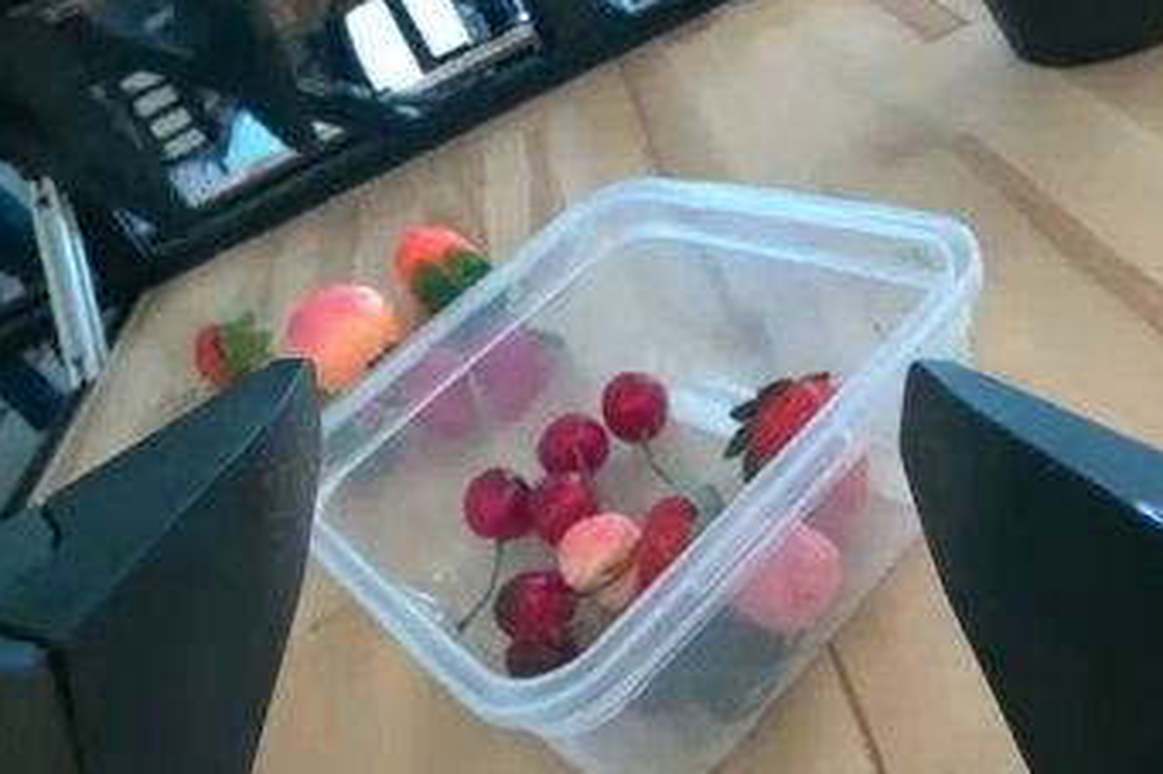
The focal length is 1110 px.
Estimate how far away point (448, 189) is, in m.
0.684
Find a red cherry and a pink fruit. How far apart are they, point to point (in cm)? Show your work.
Red cherry: pixel (636, 404), depth ≈ 37.5 cm
Pink fruit: pixel (789, 594), depth ≈ 26.2 cm
Offset across the image ≈ 3.8 cm
Depth offset = 37.5 − 26.2 = 11.3 cm
Distance = √(offset across the image² + depth offset²) = √(3.8² + 11.3²) = 11.9 cm
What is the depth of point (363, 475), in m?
0.353
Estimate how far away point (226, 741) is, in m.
0.080
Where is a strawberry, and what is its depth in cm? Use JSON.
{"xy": [226, 342], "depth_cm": 59.4}
